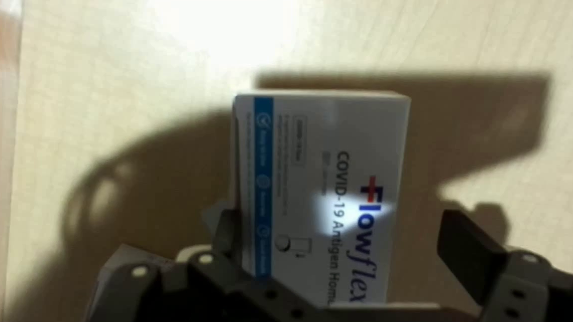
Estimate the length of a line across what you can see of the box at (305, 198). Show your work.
Physical span ≈ 6.5 cm
Edge pixels: (239, 198), (397, 198)
Apparent span = 397 - 239 = 158 px
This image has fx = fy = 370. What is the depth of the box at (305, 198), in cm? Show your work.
Depth = focal length * physical span / apparent span = 370 * 6.5 / 158 = 15.2 cm
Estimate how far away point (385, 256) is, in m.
0.16
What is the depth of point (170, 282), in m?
0.11
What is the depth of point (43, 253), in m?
0.23
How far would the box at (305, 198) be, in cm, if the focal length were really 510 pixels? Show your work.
Depth = focal length * physical span / apparent span = 510 * 6.5 / 158 = 21.0 cm
